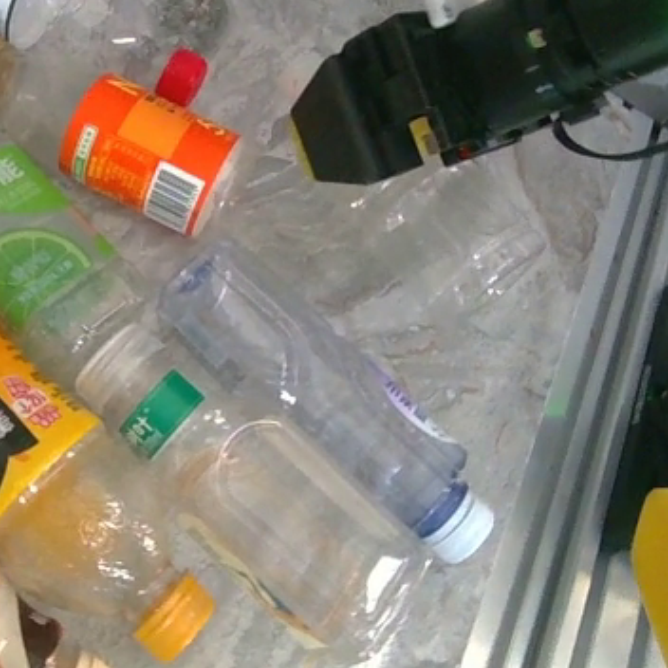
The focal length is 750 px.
### Should a planner that only sees the left half of the picture be able to grasp the orange juice bottle located at (29, 467)?
yes

### Relative to the orange juice bottle located at (29, 467), is steering to the left a move away from or toward it?
toward

